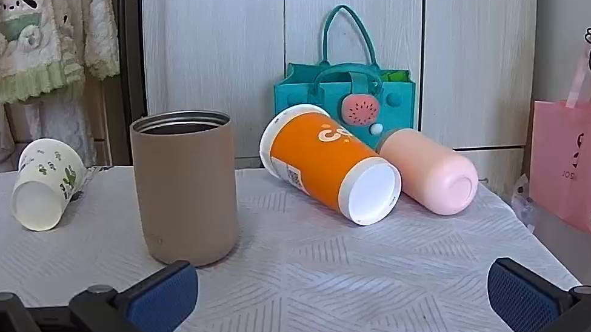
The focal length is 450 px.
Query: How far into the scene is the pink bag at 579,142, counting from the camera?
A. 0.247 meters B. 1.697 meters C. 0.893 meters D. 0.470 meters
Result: C.
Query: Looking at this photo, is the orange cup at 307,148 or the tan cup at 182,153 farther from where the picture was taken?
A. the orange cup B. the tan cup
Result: A.
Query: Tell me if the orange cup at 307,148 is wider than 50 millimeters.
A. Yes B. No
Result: A.
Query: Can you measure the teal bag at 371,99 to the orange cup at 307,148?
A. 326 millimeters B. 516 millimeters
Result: B.
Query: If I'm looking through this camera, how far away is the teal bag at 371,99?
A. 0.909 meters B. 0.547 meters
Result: A.
